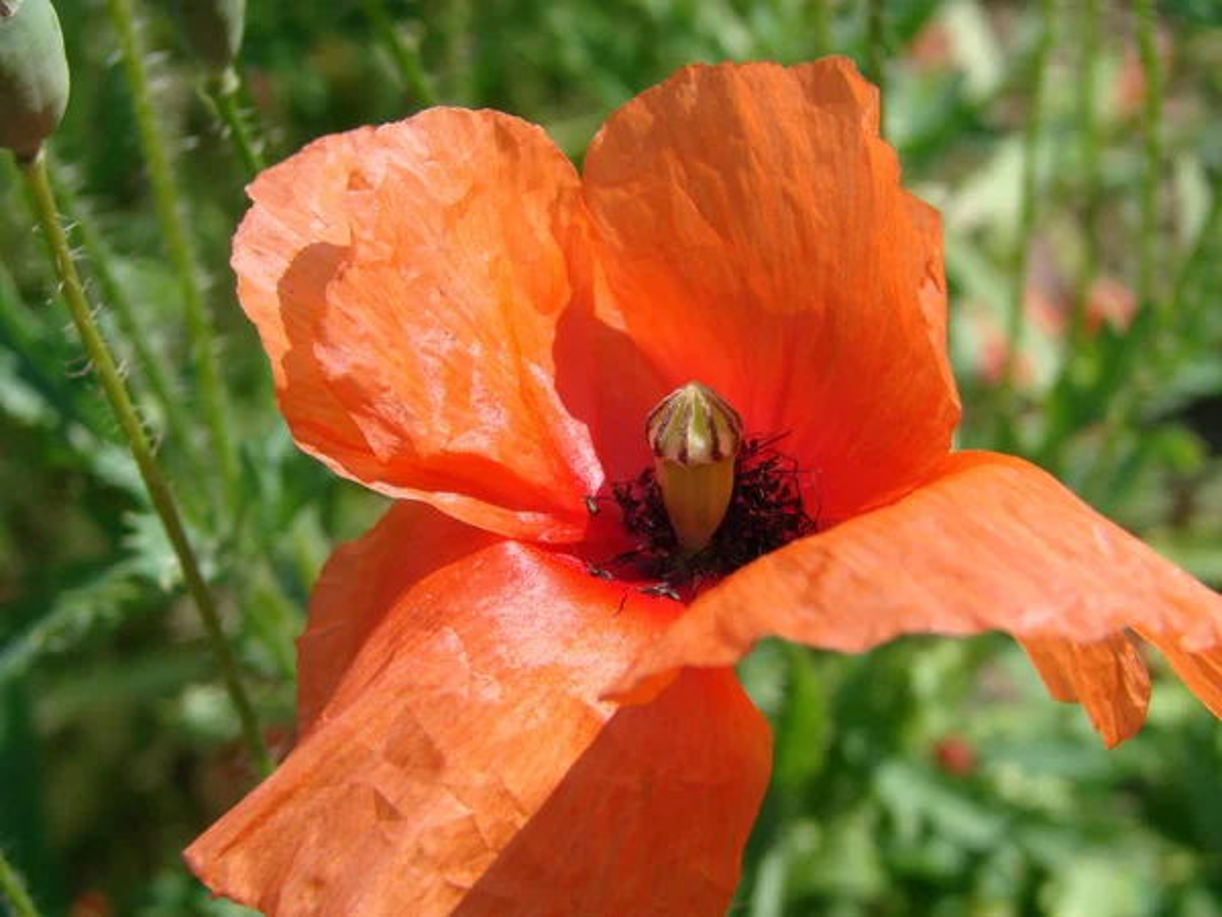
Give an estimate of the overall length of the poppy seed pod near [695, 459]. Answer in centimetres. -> 1.4 centimetres.
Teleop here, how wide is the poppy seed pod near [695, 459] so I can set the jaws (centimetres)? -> 0.7 centimetres.
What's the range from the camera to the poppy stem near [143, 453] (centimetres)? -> 18.8 centimetres.
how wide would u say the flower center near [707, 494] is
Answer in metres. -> 0.018 metres.
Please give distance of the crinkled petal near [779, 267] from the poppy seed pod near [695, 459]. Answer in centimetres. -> 1.8 centimetres.
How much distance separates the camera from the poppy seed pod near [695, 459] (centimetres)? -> 19.3 centimetres.
